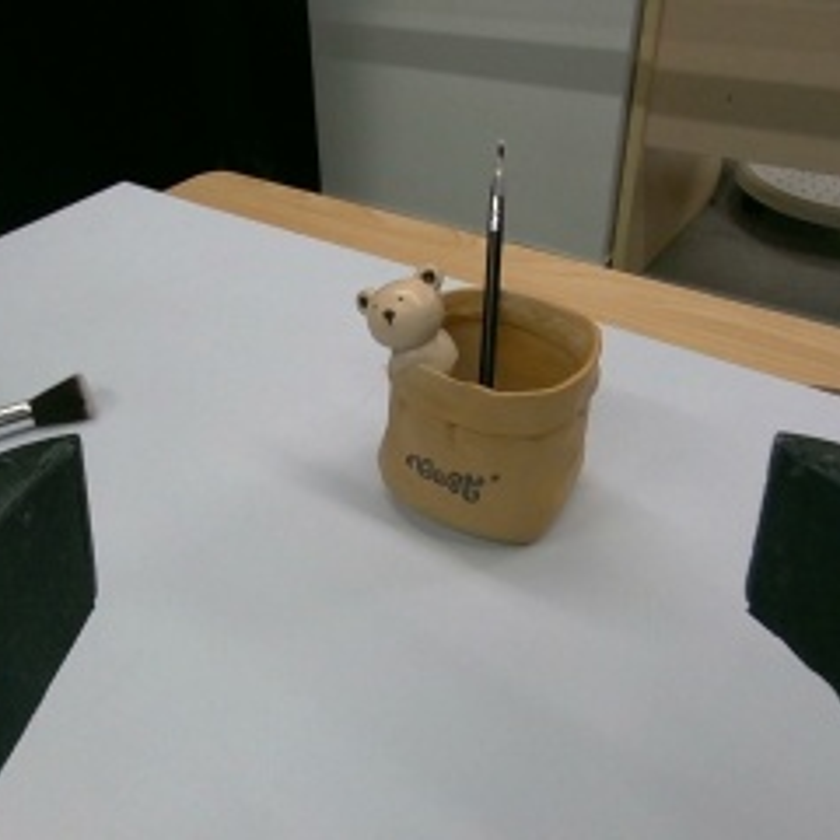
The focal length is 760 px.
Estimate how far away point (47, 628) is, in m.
0.082
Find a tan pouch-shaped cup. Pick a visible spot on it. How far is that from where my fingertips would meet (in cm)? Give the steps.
Where the fingertips would meet: at (411, 464), depth ≈ 11.2 cm
Tan pouch-shaped cup: at (484, 446), depth ≈ 27.2 cm
Forward = object depth - fingertip depth = 27.2 - 11.2 = 16.0 cm
Right of the fingertips ≈ 3.9 cm
Down from the fingertips ≈ 0.3 cm
Straight-line distance = √(forward² + right² + down²) = √(16.0² + 3.9² + 0.3²) = 16.5 cm
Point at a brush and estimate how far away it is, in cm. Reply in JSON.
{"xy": [61, 407], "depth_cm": 38.6}
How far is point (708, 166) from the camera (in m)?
1.793
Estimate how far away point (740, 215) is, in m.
1.861
